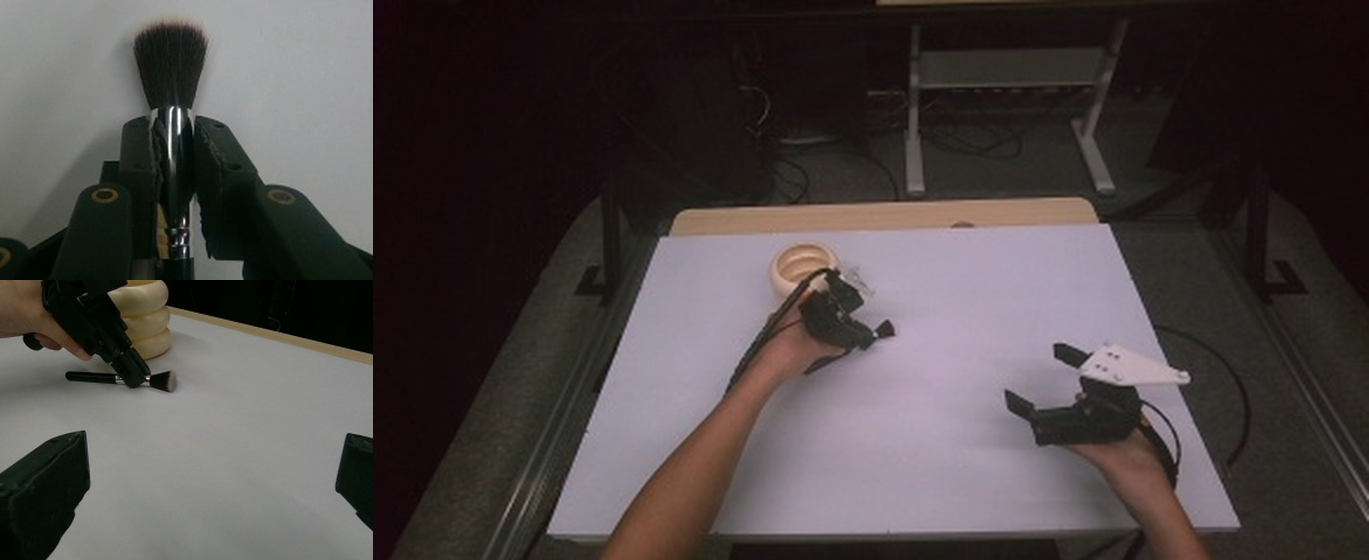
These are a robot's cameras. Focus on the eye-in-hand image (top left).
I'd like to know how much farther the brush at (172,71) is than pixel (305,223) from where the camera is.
about 3.0 cm

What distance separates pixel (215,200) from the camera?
about 7.8 cm

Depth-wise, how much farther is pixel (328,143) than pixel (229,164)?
about 5.4 cm

